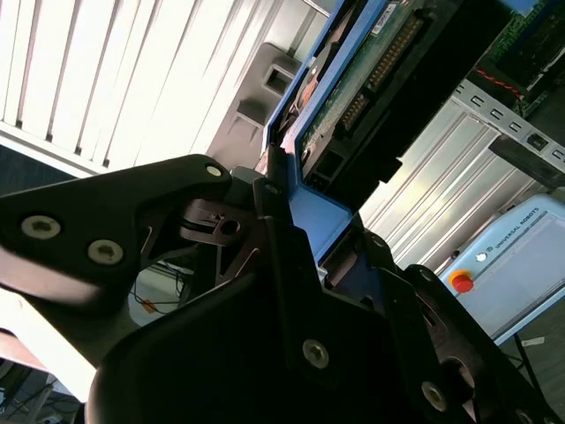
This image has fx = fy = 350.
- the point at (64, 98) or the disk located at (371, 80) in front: the disk located at (371, 80)
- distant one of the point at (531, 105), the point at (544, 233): the point at (544, 233)
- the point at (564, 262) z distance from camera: 56.2 cm
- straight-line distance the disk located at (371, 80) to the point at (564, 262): 63.4 cm
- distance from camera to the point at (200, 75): 43.7 cm
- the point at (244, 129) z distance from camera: 46.2 cm
